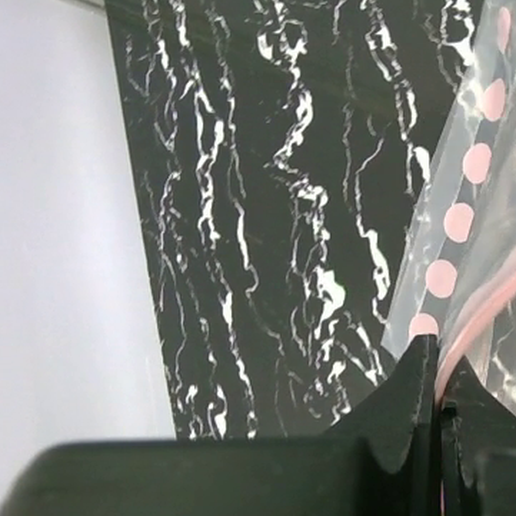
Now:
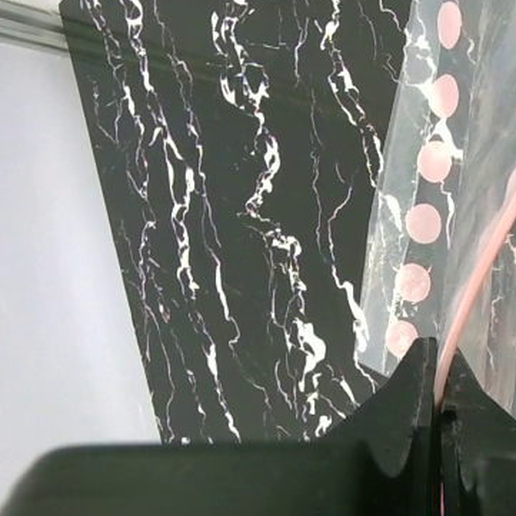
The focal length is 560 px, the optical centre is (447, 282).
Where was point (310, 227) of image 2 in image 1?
[338, 178]
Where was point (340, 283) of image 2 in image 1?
[364, 232]
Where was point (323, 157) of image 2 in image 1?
[356, 111]
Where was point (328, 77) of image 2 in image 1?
[366, 35]
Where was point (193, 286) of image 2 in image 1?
[214, 236]
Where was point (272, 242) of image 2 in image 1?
[298, 192]
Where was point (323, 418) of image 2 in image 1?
[337, 364]
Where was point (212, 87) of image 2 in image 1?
[249, 43]
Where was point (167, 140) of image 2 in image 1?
[199, 94]
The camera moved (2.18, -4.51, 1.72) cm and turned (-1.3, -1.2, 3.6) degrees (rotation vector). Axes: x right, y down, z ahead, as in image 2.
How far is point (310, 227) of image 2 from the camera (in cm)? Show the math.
Same point in image 1: (338, 178)
Lens distortion: small
With the camera's turn undone = (338, 178) rotated by (1.3, 1.2, -3.6) degrees = (343, 172)
Parallax in y = 172 - 227 = -55 px
Pixels from centre = 172 - 282 = -110 px
Depth = (focal length × move down - pixels from centre × move ahead) / parallax = (560 × (-4.51) - (-110) × 1.72) / (-55) = (-2525.6 - (-189.2)) / (-55) = -2336.4 / (-55) = 42.5 cm
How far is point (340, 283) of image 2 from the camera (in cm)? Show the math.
Same point in image 1: (364, 232)
Lens distortion: small
With the camera's turn undone = (364, 232) rotated by (1.3, 1.2, -3.6) degrees = (372, 224)
Parallax in y = 224 - 283 = -59 px
Pixels from centre = 224 - 282 = -58 px
Depth = (focal length × move down - pixels from centre × move ahead) / parallax = (560 × (-4.51) - (-58) × 1.72) / (-59) = (-2525.6 - (-99.76)) / (-59) = -2425.84 / (-59) = 41.1 cm
